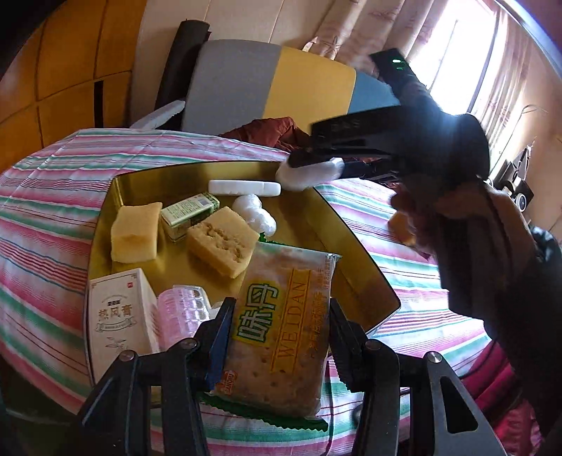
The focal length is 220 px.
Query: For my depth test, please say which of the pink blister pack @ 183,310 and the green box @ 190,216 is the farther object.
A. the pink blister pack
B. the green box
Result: B
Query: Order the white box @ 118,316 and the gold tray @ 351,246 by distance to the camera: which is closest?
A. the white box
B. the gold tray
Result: A
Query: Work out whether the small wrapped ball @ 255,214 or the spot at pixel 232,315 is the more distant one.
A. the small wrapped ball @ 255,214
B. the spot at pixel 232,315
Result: A
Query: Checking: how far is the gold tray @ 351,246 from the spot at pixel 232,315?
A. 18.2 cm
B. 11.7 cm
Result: A
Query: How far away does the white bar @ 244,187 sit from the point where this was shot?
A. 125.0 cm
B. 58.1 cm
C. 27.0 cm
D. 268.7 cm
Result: C
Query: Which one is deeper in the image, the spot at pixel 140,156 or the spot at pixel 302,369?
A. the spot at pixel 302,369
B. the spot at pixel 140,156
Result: B
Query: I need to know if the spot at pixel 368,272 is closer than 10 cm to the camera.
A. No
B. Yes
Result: A
